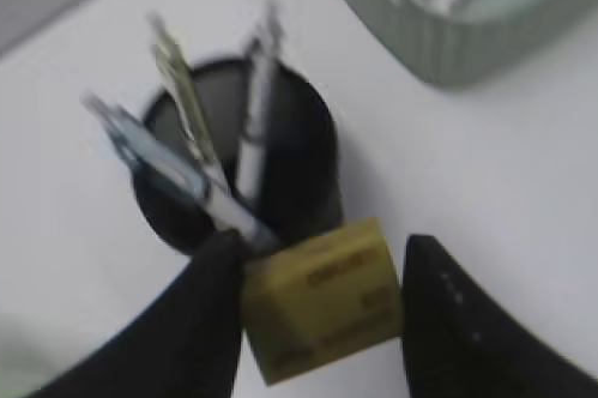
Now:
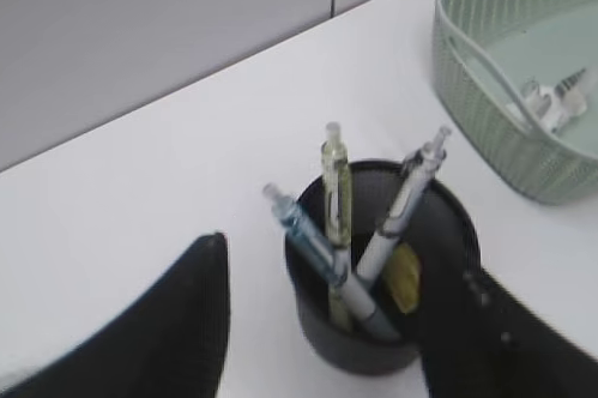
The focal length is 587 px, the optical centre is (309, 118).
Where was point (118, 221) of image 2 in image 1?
[18, 164]
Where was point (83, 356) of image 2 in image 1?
on the gripper
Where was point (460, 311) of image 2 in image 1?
on the gripper
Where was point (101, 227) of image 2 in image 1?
[2, 173]
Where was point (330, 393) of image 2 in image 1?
hidden
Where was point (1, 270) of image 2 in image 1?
out of view
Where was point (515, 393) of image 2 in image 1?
on the gripper
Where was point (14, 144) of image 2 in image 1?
out of view
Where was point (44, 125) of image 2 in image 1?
out of view
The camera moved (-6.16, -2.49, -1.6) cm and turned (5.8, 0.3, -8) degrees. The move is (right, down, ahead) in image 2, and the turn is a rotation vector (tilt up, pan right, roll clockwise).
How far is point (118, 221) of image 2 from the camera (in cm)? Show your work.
Same point in image 1: (18, 164)
Lens distortion: small
Corrected for the turn = (18, 164) rotated by (-5.8, -0.3, 8) degrees = (4, 183)
Disparity in x = 4 - 118 = -114 px
Pixels from centre = 4 - 309 = -305 px
Depth = (focal length * move right - pixels from centre * move ahead) / disparity = (587 * (-6.16) - (-305) * (-1.6)) / (-114) = (-3615.92 - 488) / (-114) = -4103.92 / (-114) = 36.0 cm
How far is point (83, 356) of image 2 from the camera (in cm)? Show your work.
Same point in image 1: it moves with the camera, so can't triangulate
Estimated depth ≈ 7.5 cm
